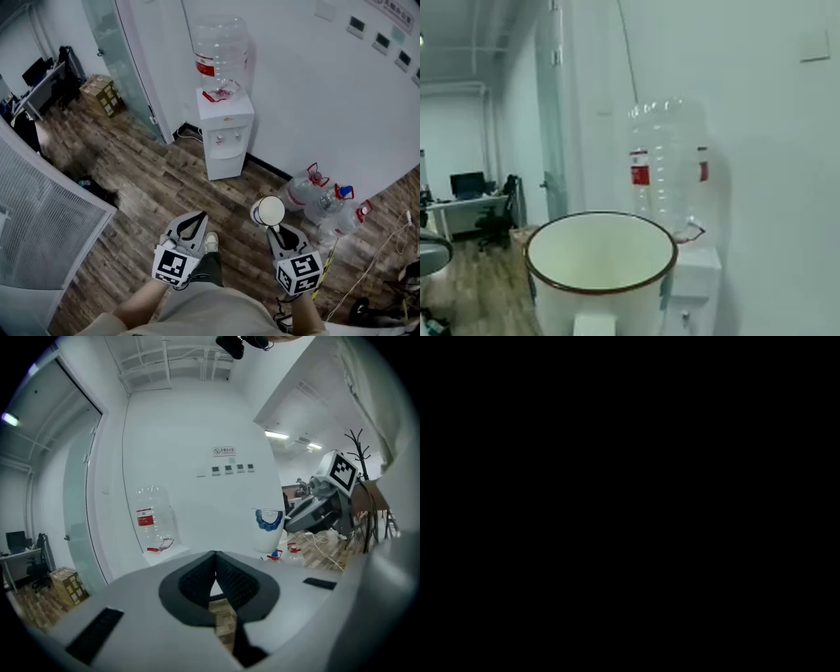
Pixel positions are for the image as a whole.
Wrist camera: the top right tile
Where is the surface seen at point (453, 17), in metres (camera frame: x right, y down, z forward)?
(-2.223, -2.147, 2.612)

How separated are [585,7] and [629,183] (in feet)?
3.36

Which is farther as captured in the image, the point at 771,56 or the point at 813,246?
the point at 771,56

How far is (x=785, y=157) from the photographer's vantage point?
0.71 metres

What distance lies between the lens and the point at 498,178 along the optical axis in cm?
408.3

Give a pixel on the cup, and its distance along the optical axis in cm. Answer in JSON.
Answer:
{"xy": [603, 267], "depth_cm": 12.7}

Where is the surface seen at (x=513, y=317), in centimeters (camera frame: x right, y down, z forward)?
(-90.8, 115.1, 152.8)

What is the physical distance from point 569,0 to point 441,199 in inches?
155.84

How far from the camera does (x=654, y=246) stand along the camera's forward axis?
0.415 ft

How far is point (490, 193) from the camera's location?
151.05 inches

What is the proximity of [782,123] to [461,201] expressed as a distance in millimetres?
4218

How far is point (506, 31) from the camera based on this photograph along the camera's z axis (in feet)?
10.66

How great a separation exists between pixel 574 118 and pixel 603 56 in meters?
0.41

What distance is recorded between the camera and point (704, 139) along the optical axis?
0.74m

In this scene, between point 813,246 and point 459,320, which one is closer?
point 813,246

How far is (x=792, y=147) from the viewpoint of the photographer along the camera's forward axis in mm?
691

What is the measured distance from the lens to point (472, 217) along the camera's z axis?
3.60 meters

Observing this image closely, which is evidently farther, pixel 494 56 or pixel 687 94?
pixel 494 56
